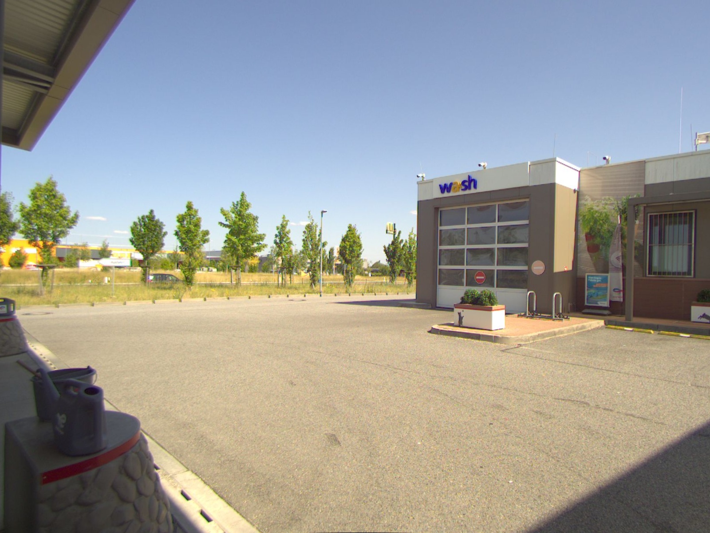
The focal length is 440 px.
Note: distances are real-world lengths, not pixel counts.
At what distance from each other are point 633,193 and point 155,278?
29.4 metres

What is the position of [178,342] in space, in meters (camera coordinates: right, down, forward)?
(-3.31, 1.37, 8.27)

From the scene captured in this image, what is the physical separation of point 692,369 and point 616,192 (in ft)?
26.3

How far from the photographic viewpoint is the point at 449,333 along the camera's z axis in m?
9.13

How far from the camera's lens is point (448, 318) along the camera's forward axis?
10.5m

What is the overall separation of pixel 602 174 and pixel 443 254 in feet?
20.6

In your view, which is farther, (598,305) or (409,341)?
(598,305)

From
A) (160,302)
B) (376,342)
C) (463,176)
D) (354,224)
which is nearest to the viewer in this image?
(376,342)

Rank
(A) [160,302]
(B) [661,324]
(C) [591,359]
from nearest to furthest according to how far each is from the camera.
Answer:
1. (C) [591,359]
2. (B) [661,324]
3. (A) [160,302]

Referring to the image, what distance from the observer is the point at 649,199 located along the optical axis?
432 inches

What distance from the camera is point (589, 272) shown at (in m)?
12.9

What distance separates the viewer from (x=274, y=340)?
8591 mm

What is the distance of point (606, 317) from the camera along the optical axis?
37.5 feet

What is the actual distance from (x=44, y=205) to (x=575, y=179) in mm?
21524

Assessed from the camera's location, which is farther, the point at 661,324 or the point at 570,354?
the point at 661,324

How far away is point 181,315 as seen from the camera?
12664mm

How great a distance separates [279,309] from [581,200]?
33.1ft

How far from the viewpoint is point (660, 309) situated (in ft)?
39.1

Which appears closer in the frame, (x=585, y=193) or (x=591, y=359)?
(x=591, y=359)

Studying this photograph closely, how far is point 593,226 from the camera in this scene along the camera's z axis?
13264 millimetres

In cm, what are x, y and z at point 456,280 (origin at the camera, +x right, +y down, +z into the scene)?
(423, 58, 1812)

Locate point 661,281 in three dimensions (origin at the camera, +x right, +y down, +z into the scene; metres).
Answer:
(8.48, 0.39, 11.91)

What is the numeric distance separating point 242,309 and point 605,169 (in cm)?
1205
